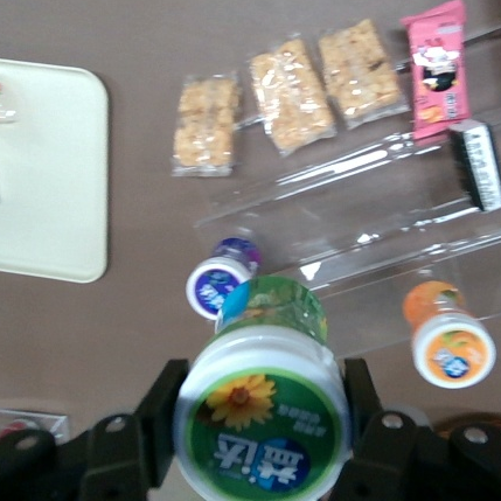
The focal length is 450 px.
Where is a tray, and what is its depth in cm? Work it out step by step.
Position in the image: (44, 227)
Edge pixels: (12, 272), (14, 60)
Span in the image = √((14 − 12)² + (272 − 60)²) = 212 px
Actual span ≈ 26.9 cm
Distance = focal length × actual span / span in the image = 450 × 26.9 / 212 = 57.1 cm
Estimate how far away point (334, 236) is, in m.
0.547
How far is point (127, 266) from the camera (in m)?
0.581
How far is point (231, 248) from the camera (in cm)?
43.7
